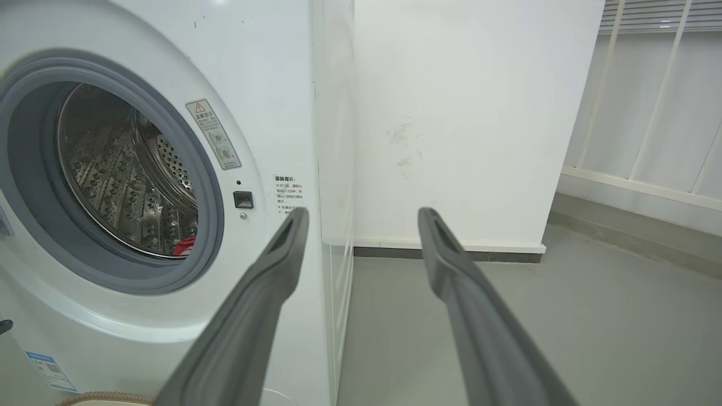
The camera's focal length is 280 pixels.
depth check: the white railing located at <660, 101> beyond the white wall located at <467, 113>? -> yes
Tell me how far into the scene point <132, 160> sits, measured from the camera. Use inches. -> 27.0 in
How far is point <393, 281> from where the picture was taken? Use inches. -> 37.4 in
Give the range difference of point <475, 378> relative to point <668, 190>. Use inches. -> -41.7 in
